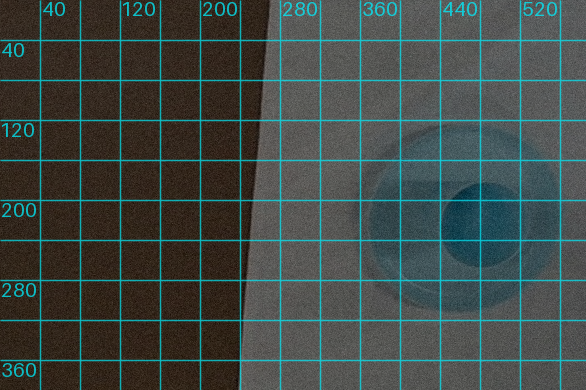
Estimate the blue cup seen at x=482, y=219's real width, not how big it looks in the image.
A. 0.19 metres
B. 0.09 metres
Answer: A
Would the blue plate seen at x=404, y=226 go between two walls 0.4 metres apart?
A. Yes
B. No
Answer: A
